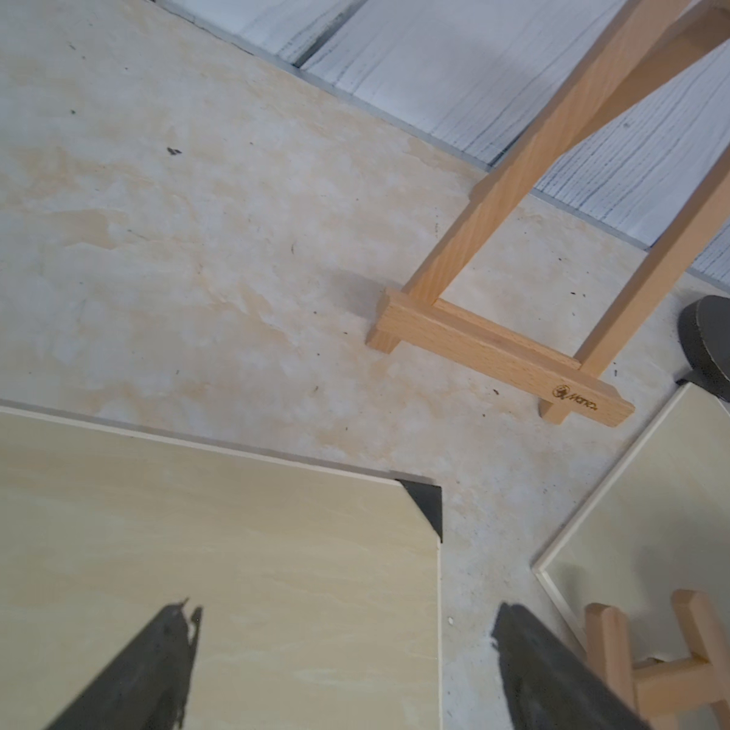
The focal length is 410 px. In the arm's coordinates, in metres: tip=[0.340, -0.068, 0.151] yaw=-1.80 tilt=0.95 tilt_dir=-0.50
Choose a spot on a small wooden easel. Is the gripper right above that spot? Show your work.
Small wooden easel: pixel (653, 41)
Where the gripper would land: (241, 602)
Error right in the image: about 0.138 m
Error up in the image: about 0.216 m
Image right, in the arm's axes = (cos(yaw), sin(yaw)) = (cos(-1.80), sin(-1.80)) = (-0.227, -0.974)
Image up, in the arm's axes = (-sin(yaw), cos(yaw)) = (0.974, -0.227)
Move = error right * image right + error up * image up = 0.138 * (-0.227, -0.974) + 0.216 * (0.974, -0.227) = (0.179, -0.183) m
New position = tip + move = (0.340, -0.068) + (0.179, -0.183) = (0.519, -0.251) m
Length of the move = sqrt(0.179^2 + (-0.183)^2) = 0.256 m
Lined up (within 0.02 m)? 0.256 >= 0.02, so no
